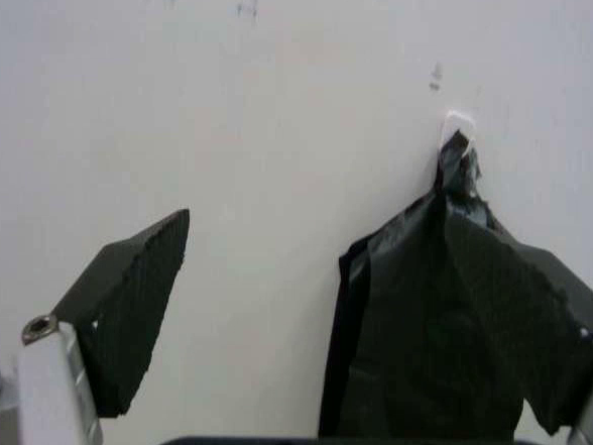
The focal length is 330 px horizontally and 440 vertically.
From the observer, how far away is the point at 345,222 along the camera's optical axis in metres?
0.49

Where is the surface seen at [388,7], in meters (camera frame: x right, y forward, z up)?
(0.130, 0.464, 0.227)

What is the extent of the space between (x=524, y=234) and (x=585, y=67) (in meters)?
0.22

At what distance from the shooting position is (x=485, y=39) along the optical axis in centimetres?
49.6

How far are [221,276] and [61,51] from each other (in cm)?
29.5

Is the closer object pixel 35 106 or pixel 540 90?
pixel 35 106

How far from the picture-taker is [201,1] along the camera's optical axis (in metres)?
0.42

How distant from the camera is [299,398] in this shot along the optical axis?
0.52 meters

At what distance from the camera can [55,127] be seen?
0.41 metres

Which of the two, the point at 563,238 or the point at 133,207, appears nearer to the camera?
the point at 133,207

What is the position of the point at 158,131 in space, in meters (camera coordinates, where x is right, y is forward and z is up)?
(-0.183, 0.432, 0.090)

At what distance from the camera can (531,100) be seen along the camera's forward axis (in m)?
0.52

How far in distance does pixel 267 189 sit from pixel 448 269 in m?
0.28

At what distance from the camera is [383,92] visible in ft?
1.57

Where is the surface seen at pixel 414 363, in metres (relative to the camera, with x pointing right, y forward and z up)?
(0.182, 0.507, -0.162)

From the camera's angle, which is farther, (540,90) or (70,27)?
(540,90)

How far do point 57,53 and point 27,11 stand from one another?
4.6cm

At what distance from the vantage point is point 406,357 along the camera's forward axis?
50.2cm

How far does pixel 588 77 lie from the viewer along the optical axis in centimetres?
53.5

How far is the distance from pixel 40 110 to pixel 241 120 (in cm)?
25.1

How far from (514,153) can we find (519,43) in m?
0.12
